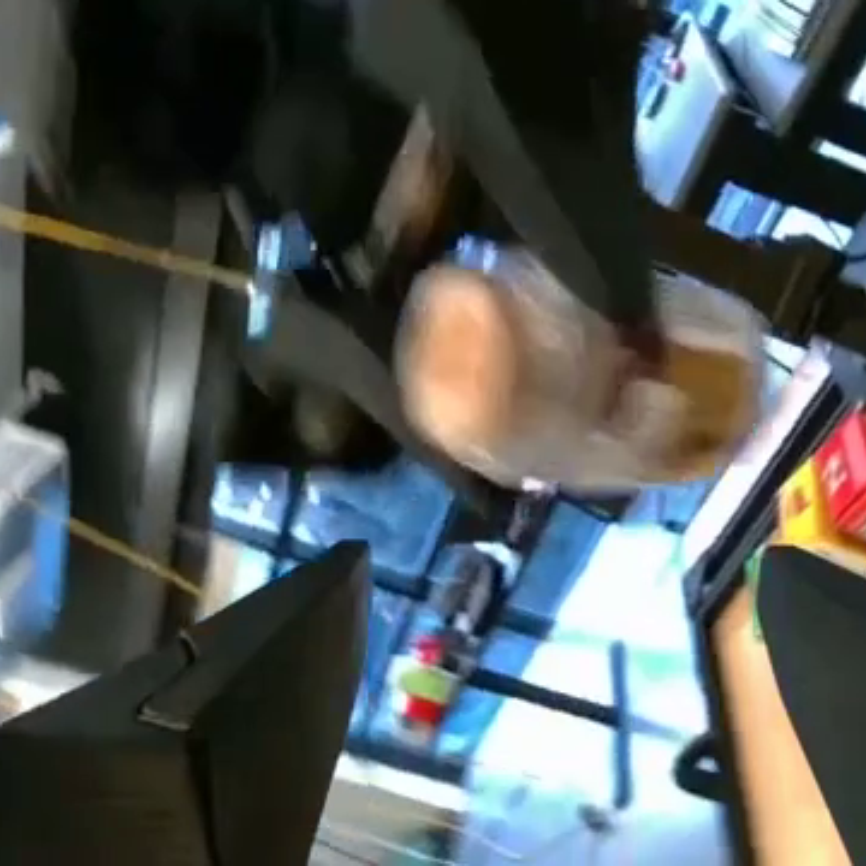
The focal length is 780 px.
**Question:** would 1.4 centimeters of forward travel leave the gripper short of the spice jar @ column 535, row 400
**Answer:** Yes.

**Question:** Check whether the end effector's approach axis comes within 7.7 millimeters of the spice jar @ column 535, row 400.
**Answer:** No.

